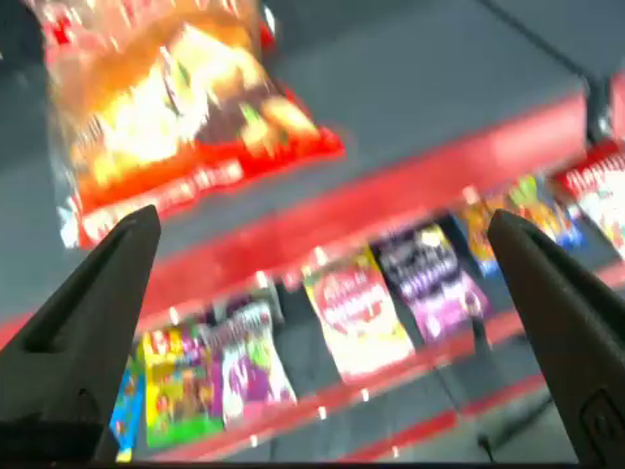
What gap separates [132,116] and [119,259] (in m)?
0.181

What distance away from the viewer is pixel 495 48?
12.39 inches

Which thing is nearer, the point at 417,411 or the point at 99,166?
the point at 99,166

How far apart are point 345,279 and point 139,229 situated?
54.9 centimetres

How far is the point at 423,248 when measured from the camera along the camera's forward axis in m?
0.684

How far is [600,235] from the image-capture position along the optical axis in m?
0.670

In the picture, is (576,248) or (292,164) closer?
(292,164)

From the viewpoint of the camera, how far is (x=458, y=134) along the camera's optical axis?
0.272m

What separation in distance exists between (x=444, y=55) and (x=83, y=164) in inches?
10.27

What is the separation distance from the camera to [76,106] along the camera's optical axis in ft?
0.869

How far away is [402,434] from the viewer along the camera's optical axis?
93.5 cm

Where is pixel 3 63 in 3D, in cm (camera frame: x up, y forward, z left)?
(17.0, 41.5, 30.7)

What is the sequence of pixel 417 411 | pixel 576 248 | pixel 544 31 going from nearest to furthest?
pixel 544 31 → pixel 576 248 → pixel 417 411

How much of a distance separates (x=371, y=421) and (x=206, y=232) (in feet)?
2.649

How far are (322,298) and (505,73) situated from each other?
1.364 ft

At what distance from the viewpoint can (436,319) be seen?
0.624 meters

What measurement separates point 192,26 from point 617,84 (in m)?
0.265

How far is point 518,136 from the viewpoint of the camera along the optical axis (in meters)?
0.277

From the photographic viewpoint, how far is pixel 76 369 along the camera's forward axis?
7.4 cm

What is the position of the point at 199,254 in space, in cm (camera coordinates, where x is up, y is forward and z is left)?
(-1.2, 25.5, 6.8)

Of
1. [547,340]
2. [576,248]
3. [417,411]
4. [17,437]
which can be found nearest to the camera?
[17,437]

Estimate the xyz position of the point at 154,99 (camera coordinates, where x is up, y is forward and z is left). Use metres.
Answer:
(0.079, 0.249, 0.093)
